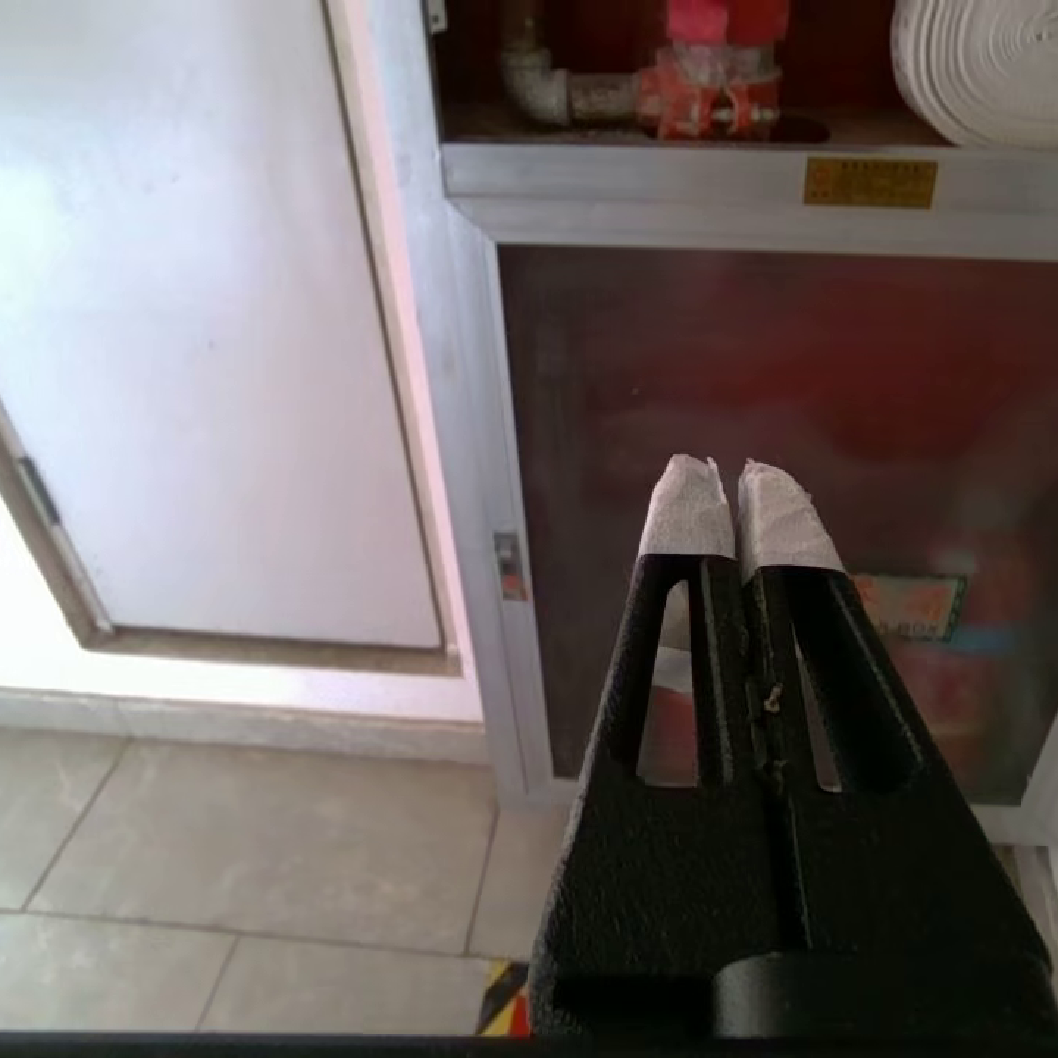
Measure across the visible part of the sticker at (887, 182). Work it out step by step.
Physical size: about 9.2 cm
Edges: (806, 179), (934, 184)
Apparent size = sqrt((934 - 806)^2 + (184 - 179)^2) = 128 px
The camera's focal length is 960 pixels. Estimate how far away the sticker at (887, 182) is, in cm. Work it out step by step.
Distance from the camera = focal length * physical size / apparent size = 960 * 9.2 / 128 = 69.0 cm
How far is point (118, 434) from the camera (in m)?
1.185
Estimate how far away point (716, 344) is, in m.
0.789
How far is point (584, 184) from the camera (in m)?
0.715
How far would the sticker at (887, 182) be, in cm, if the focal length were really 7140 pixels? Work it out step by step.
Distance from the camera = focal length * physical size / apparent size = 7140 * 9.2 / 128 = 513.2 cm
